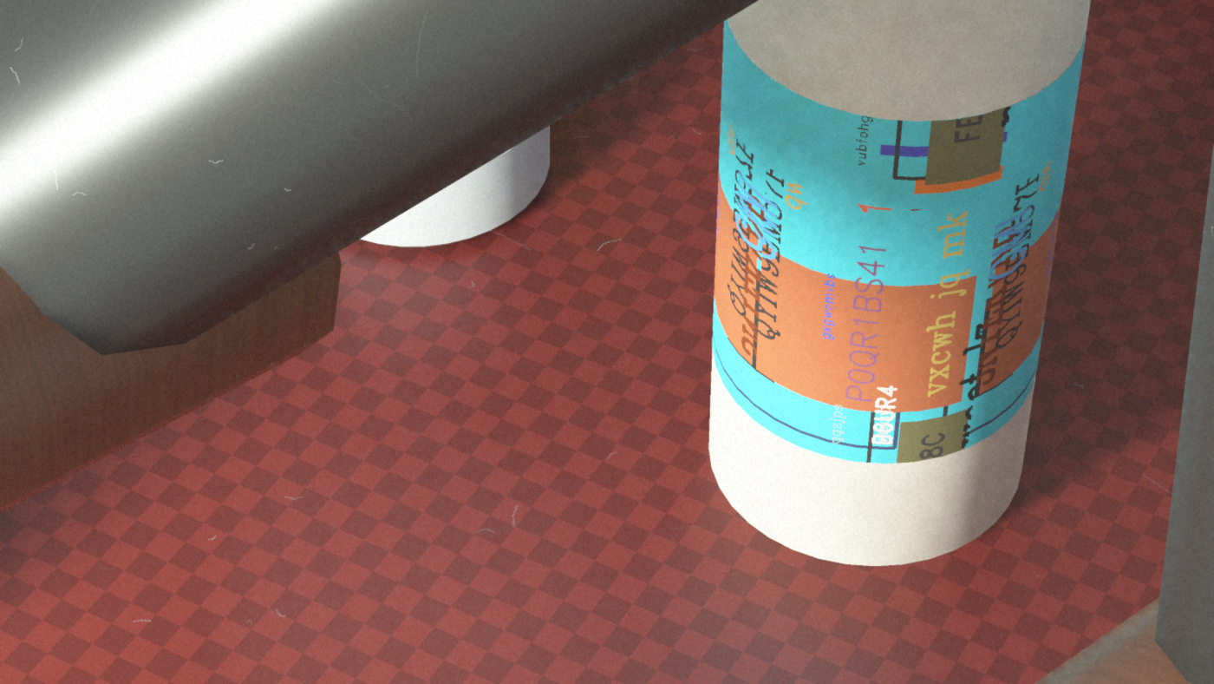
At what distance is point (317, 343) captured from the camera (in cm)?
83.5

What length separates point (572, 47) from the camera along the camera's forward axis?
0.420 meters

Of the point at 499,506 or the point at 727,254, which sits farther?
the point at 499,506

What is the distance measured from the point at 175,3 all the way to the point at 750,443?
355mm

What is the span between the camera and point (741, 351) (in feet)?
2.446

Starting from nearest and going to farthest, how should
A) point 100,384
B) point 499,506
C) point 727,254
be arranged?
point 100,384 → point 727,254 → point 499,506

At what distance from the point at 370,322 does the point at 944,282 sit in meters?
0.207

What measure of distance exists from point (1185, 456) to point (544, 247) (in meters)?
0.401

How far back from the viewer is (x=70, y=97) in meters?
0.445

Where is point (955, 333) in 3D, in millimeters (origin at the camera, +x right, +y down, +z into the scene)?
(87, -2, 715)

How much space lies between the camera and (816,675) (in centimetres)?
74.5

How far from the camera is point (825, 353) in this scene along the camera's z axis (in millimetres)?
722

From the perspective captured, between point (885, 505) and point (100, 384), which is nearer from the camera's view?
point (100, 384)

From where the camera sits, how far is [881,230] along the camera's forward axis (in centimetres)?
68.9

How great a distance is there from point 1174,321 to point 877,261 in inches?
7.01

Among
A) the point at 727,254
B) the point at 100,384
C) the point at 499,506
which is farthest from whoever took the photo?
the point at 499,506

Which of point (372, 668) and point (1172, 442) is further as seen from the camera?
point (1172, 442)

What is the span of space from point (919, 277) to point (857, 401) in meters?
0.045

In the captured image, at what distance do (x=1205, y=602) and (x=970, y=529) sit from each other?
0.285 metres

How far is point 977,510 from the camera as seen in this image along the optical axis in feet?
2.530

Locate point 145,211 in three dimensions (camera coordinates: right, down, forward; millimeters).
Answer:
(-72, -20, 448)

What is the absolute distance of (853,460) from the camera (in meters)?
0.745

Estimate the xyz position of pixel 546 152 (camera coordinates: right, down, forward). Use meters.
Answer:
(-0.019, -0.058, 0.877)
